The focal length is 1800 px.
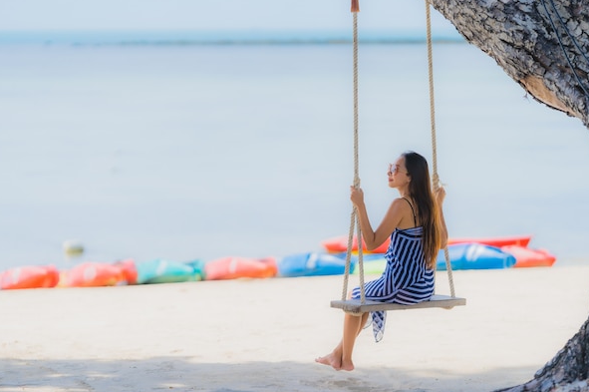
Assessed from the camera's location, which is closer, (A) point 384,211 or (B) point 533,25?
(B) point 533,25

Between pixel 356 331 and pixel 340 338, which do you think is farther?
pixel 340 338

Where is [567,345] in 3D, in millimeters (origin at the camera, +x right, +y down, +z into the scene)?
(1001, 548, 6601)

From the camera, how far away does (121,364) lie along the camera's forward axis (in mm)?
9873

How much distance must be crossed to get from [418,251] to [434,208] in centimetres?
22

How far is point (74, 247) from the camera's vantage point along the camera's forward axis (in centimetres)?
2016

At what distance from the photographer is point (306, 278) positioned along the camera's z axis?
14.8 m

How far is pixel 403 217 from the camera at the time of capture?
8.39m

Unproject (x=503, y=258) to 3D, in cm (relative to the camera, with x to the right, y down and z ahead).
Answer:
(182, 55, 1567)

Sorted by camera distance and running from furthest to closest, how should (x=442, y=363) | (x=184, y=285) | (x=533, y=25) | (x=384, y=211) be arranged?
(x=384, y=211) > (x=184, y=285) > (x=442, y=363) > (x=533, y=25)

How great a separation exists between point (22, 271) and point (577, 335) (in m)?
8.91

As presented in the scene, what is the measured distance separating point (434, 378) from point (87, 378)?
5.83 ft

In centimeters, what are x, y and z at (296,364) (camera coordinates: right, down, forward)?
(1, 92, 979)

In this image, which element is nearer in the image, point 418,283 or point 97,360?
point 418,283

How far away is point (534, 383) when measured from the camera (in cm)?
668

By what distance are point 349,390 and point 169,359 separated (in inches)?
67.3

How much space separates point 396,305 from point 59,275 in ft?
24.9

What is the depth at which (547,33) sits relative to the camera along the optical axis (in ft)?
21.2

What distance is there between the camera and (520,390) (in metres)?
6.71

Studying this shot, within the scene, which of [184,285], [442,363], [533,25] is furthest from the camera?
[184,285]

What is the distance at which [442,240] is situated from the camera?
336 inches

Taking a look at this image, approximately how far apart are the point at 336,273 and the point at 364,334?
404 centimetres

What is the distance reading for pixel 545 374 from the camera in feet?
21.9
